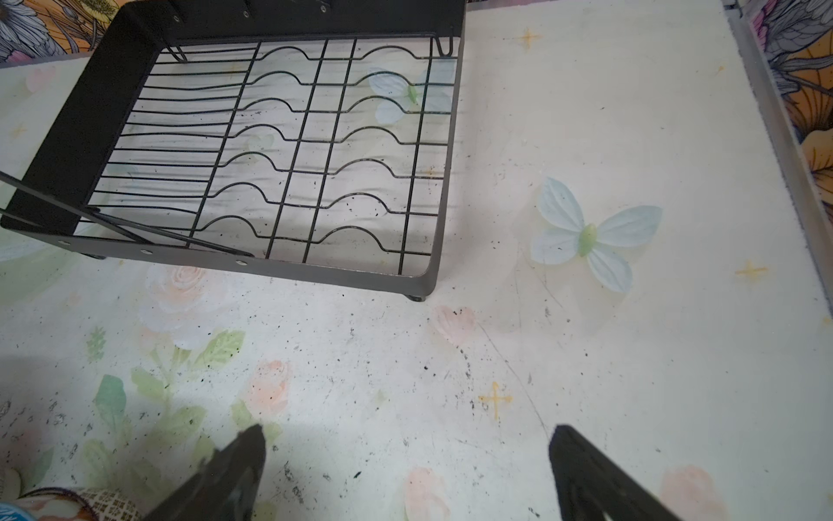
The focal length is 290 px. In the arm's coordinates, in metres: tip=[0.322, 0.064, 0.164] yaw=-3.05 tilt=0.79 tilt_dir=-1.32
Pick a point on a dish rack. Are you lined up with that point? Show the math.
Dish rack: at (250, 140)
Spot straight below the gripper: (434, 401)
Gap right in the image ≈ -0.190 m
Gap up in the image ≈ 0.248 m
Image right, in the arm's axes = (cos(yaw), sin(yaw)) = (cos(-3.05), sin(-3.05)) = (-0.996, -0.091)
Image up, in the arm's axes = (-sin(yaw), cos(yaw)) = (0.091, -0.996)
Move = gap right × image right + gap up × image up = -0.190 × (-0.996, -0.091) + 0.248 × (0.091, -0.996) = (0.212, -0.230) m
Target = tip + move = (0.322, 0.064) + (0.212, -0.230) = (0.534, -0.166) m
Length of the move = √(0.212² + (-0.230)²) = 0.313 m
Lined up (within 0.02 m)? 0.313 ≥ 0.02, so no
